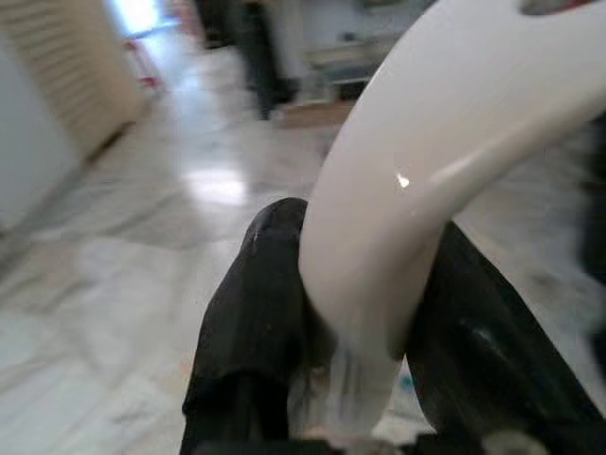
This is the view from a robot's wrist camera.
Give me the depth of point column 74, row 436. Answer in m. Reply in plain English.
The depth of point column 74, row 436 is 0.910 m.
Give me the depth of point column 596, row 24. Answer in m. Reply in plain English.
The depth of point column 596, row 24 is 0.057 m.
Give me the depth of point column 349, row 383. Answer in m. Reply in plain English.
The depth of point column 349, row 383 is 0.075 m.
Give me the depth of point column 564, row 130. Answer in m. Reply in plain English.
The depth of point column 564, row 130 is 0.073 m.
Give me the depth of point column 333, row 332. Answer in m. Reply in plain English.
The depth of point column 333, row 332 is 0.063 m.
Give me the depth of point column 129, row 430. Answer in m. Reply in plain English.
The depth of point column 129, row 430 is 0.895 m.
